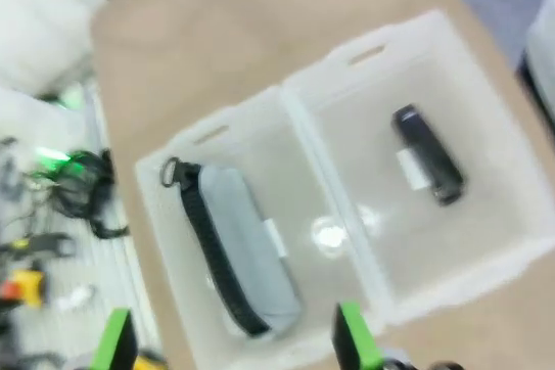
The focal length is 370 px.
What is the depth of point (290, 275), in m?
0.443
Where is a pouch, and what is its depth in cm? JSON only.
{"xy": [244, 251], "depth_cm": 43.8}
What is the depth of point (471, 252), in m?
0.357
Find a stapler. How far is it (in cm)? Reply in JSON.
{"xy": [428, 154], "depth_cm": 35.1}
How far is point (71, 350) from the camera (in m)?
0.744
